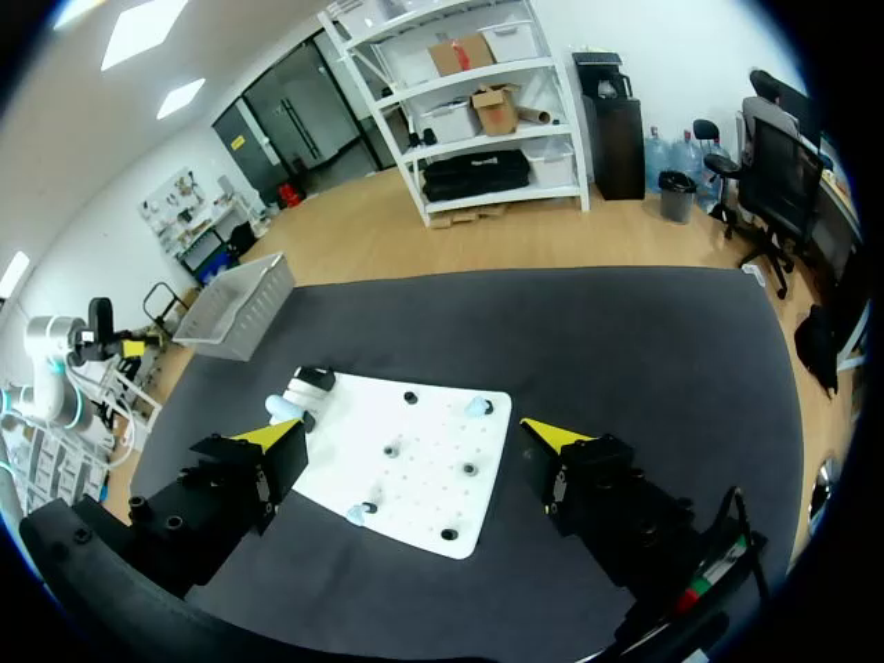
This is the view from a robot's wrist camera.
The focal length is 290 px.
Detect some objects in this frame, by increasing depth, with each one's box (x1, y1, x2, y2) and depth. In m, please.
- white perforated board: [283, 373, 511, 559]; 0.252 m
- light blue plastic piece: [465, 396, 488, 417]; 0.264 m
- light blue plastic piece: [265, 395, 304, 421]; 0.301 m
- white plastic storage bin: [173, 254, 294, 361]; 0.515 m
- cardboard box: [472, 84, 518, 135]; 1.192 m
- white metal shelf: [403, 122, 570, 160]; 1.271 m
- white plastic storage bin: [421, 98, 481, 144]; 1.358 m
- white plastic storage bin: [522, 140, 576, 188]; 1.422 m
- white metal shelf: [425, 184, 580, 214]; 1.589 m

